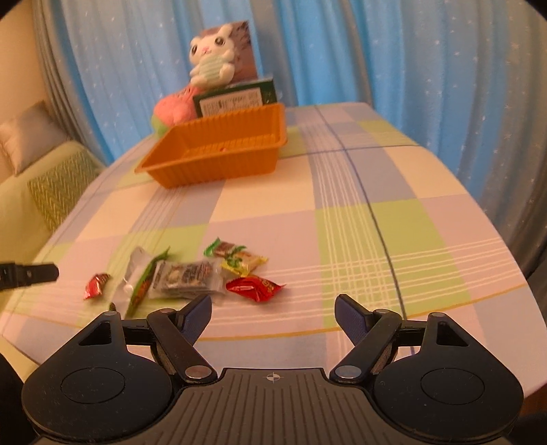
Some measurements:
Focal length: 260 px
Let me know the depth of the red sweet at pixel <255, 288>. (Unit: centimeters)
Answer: Approximately 23.3 centimeters
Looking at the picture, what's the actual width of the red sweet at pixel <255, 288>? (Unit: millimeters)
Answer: Approximately 23 millimeters
